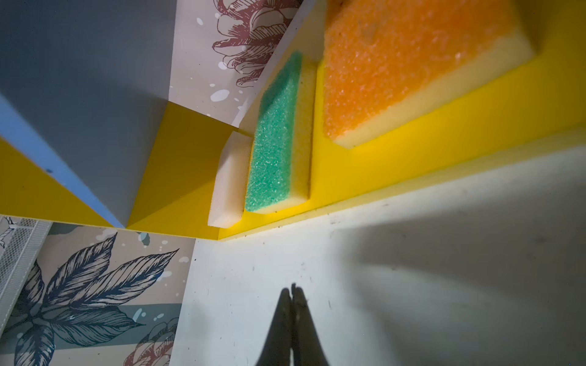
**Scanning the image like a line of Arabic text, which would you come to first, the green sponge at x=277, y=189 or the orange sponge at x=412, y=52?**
The orange sponge.

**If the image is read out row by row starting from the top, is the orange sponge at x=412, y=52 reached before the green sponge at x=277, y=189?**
Yes.

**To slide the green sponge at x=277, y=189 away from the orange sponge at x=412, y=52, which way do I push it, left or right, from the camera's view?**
Left.

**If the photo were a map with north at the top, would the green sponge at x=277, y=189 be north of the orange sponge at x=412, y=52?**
No.

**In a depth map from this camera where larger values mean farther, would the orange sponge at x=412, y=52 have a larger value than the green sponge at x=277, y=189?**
No.

